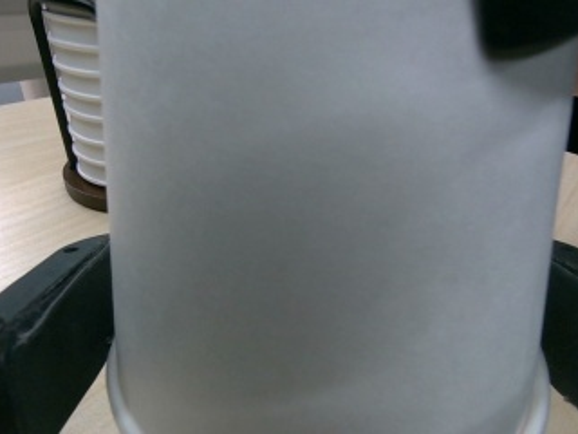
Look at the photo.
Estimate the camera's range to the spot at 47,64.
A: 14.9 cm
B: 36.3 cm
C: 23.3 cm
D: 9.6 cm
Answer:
C
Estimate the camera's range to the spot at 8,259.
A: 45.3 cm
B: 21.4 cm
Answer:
B
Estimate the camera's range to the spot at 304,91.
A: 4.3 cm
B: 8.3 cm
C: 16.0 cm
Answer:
A
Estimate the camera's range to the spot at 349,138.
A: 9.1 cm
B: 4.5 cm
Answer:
B
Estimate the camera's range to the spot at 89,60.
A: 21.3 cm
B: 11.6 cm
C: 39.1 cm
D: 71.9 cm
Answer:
A
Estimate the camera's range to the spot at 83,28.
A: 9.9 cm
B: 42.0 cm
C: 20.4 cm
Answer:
C
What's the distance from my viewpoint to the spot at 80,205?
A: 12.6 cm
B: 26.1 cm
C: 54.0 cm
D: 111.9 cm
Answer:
B
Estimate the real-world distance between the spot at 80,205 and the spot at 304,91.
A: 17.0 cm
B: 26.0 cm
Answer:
B
